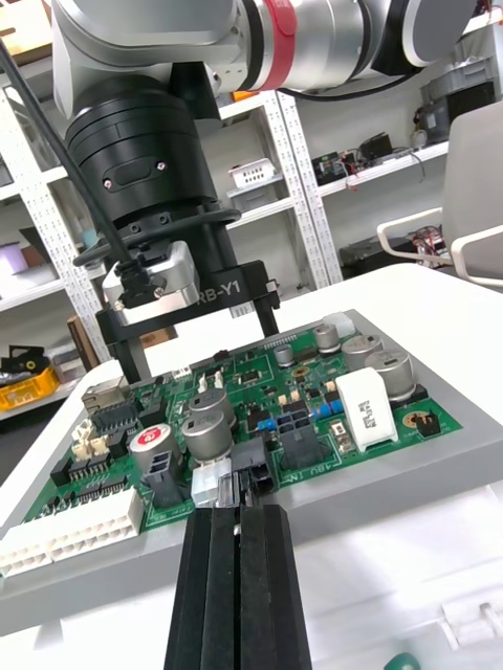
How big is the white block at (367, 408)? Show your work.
Real span ~ 2.7 cm
Opposite edges: (356, 371), (378, 443)
Span in pixels = sqrt((378 - 356)**2 + (443 - 371)**2) = 75 px
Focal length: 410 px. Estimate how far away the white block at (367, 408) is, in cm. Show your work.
Depth = focal length * real span / span in pixels = 410 * 2.7 / 75 = 14.8 cm
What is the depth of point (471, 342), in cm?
47.8
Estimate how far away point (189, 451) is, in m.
0.189
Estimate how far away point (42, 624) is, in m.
0.155
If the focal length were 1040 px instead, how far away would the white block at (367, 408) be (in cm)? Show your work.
Depth = focal length * real span / span in pixels = 1040 * 2.7 / 75 = 37.4 cm
